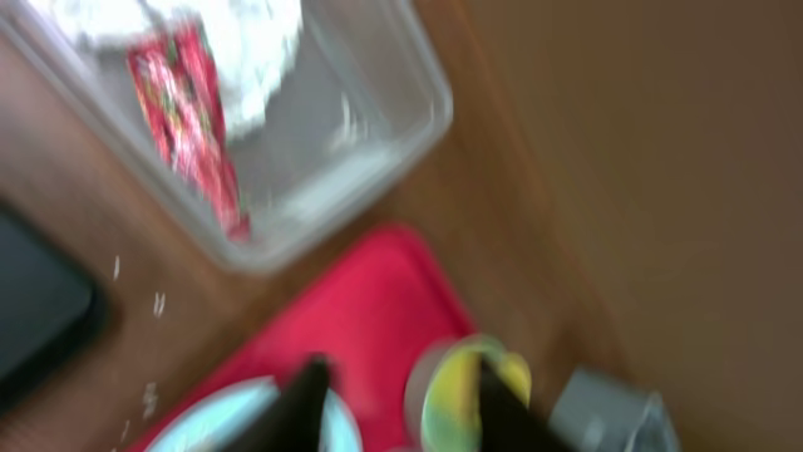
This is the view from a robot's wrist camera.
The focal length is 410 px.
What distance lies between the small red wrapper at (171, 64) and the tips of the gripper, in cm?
25.7

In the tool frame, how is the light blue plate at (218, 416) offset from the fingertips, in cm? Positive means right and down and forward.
(-13.1, 17.6, 12.9)

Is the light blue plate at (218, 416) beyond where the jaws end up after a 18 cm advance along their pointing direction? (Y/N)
N

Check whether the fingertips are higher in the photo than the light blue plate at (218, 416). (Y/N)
Y

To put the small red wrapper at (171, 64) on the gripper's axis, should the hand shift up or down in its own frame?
up

